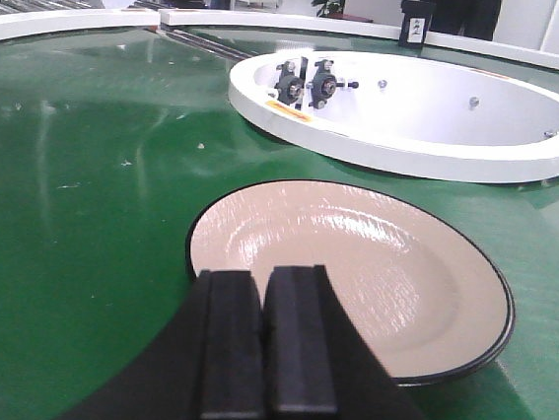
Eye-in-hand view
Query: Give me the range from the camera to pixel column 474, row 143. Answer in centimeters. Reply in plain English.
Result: The range from the camera to pixel column 474, row 143 is 105.2 cm.
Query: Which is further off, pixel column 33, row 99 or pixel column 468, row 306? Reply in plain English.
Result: Measured from the camera, the farther of pixel column 33, row 99 and pixel column 468, row 306 is pixel column 33, row 99.
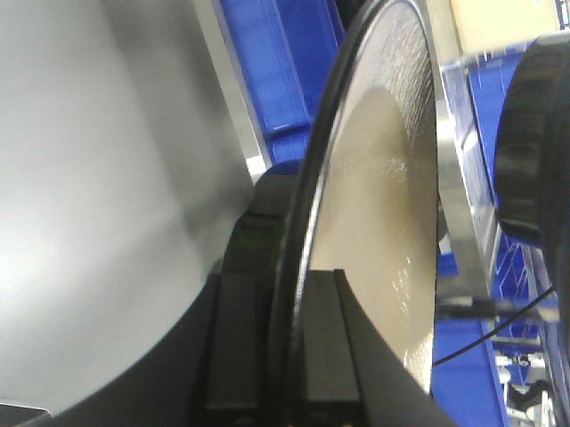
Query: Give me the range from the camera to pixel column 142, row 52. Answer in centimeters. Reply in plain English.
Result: The range from the camera to pixel column 142, row 52 is 128.3 cm.
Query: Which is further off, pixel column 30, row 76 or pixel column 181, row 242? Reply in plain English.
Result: Measured from the camera, the farther of pixel column 30, row 76 and pixel column 181, row 242 is pixel column 181, row 242.
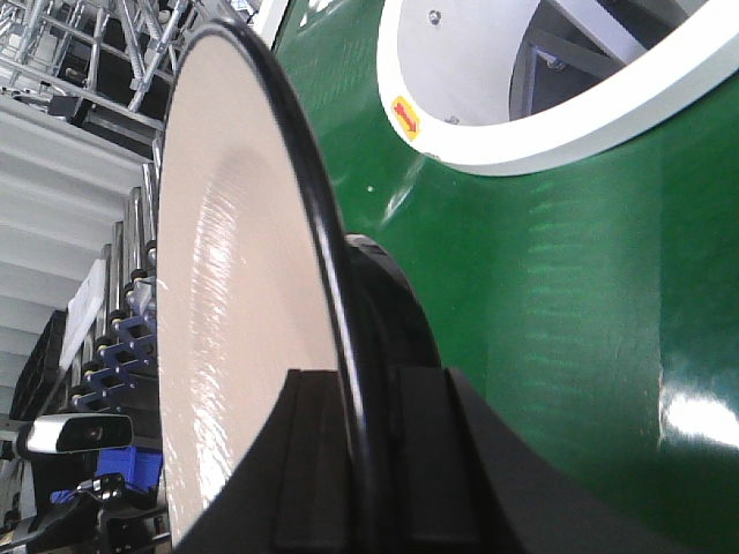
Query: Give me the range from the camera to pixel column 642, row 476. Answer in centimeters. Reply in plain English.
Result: The range from the camera to pixel column 642, row 476 is 36.9 cm.
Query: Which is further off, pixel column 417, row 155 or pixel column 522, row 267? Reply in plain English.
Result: Measured from the camera, the farther of pixel column 417, row 155 and pixel column 522, row 267 is pixel column 417, row 155.
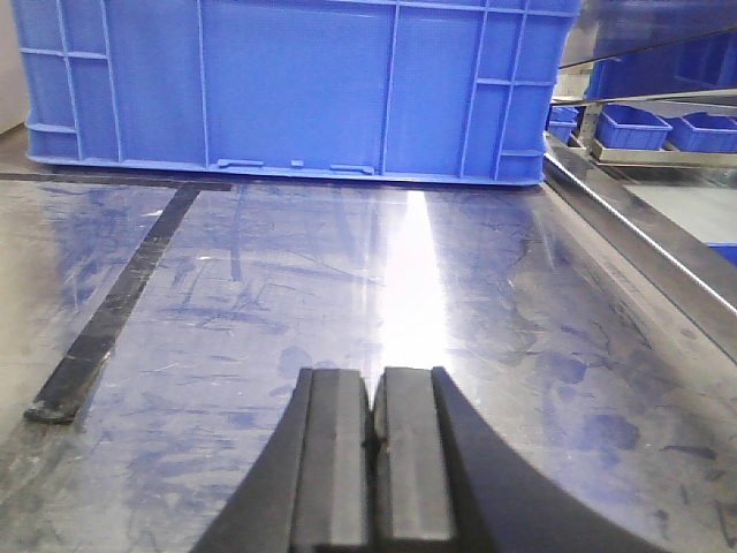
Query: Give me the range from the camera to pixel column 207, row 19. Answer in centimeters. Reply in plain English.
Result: The range from the camera to pixel column 207, row 19 is 41.1 cm.
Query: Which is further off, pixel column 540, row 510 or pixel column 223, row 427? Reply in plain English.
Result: Measured from the camera, the farther of pixel column 540, row 510 and pixel column 223, row 427 is pixel column 223, row 427.
